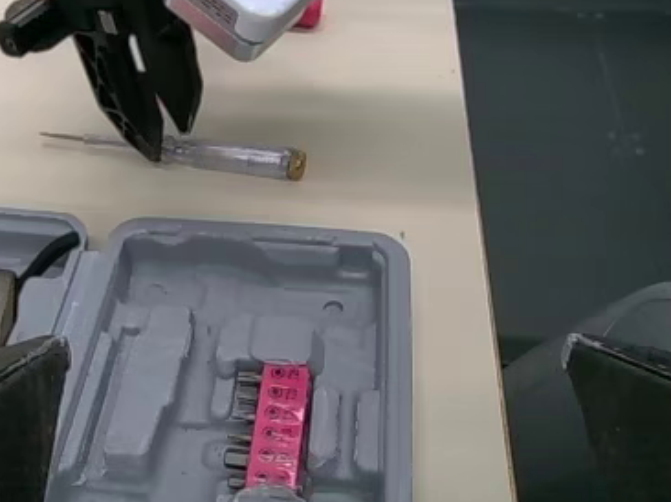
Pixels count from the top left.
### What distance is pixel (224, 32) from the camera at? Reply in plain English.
That's 0.231 m.

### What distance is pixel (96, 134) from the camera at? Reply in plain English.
That's 0.347 m.

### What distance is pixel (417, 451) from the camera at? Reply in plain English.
That's 0.248 m.

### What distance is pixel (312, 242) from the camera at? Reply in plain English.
That's 0.283 m.

